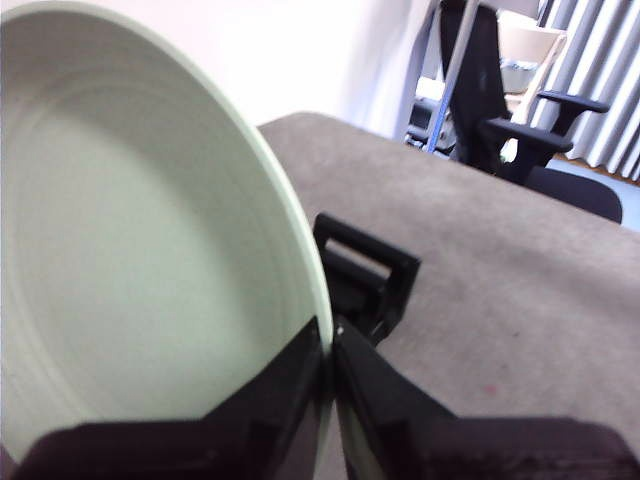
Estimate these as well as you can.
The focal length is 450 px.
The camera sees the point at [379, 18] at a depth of 1097 mm.
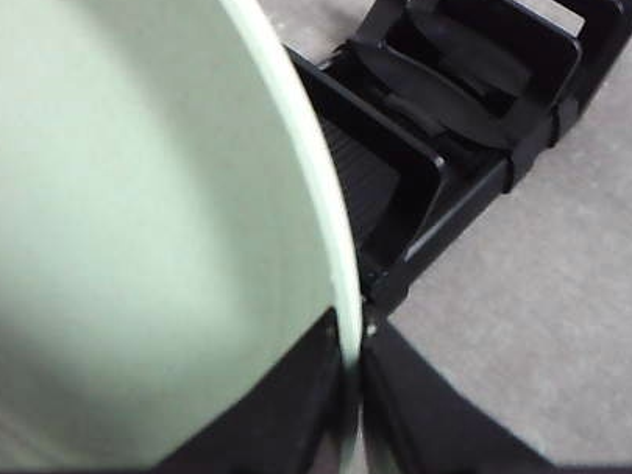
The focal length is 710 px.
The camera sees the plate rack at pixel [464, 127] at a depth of 350 mm.
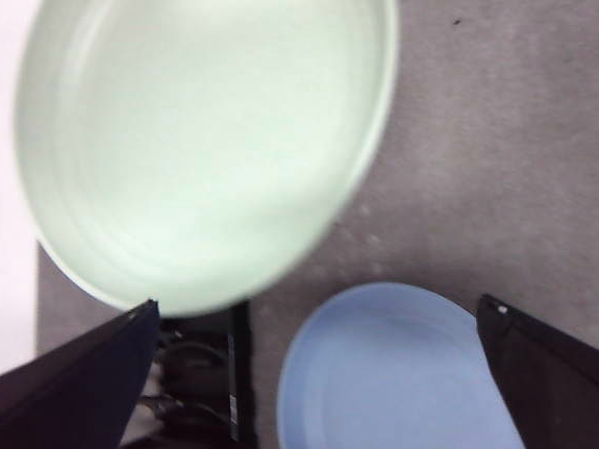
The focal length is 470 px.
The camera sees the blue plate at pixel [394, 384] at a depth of 84 mm.
